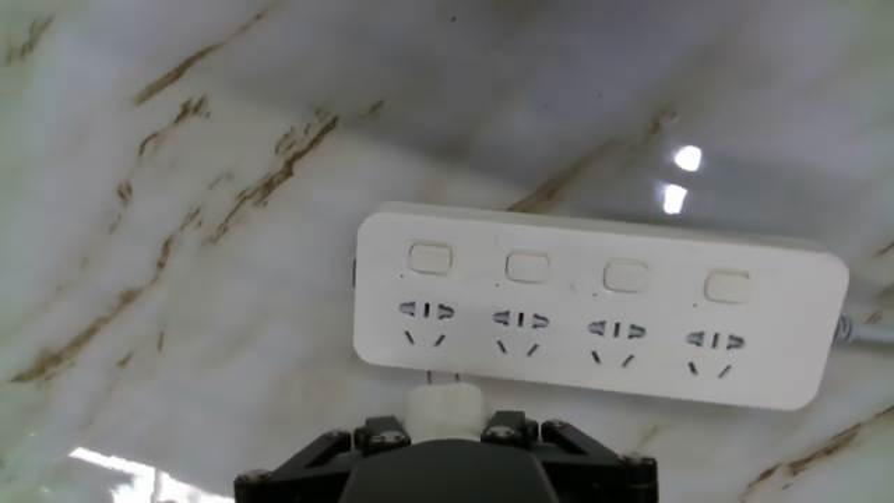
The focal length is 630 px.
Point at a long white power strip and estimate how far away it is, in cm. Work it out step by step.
Pixel: (632, 308)
Edge pixels: (356, 282), (834, 328)
Span in pixels = √((834 - 356)² + (328 - 282)²) = 480 px
Actual span ≈ 20.7 cm
Distance from the camera = focal length × actual span / span in pixels = 630 × 20.7 / 480 = 27.2 cm
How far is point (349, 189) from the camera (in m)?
0.297
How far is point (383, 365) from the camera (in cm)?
29.2
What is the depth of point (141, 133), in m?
0.296
